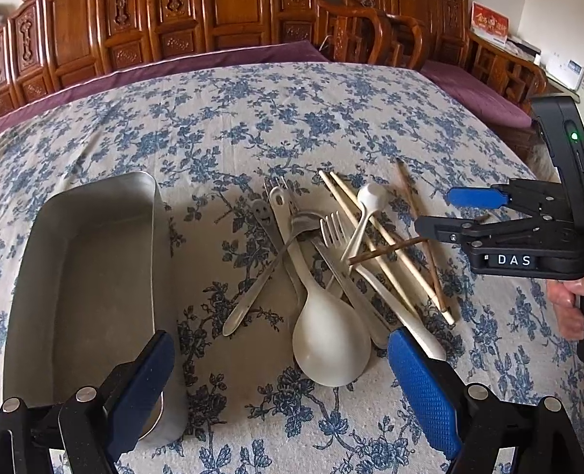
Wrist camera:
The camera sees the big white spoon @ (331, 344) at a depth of 17.5 centimeters.
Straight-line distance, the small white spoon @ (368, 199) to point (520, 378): 21.9 centimeters.
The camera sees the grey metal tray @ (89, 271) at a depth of 22.1 centimeters.
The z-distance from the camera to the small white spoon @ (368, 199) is 27.0 centimeters.
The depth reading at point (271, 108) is 41.4 centimeters.
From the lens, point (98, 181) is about 21.8 centimeters away.
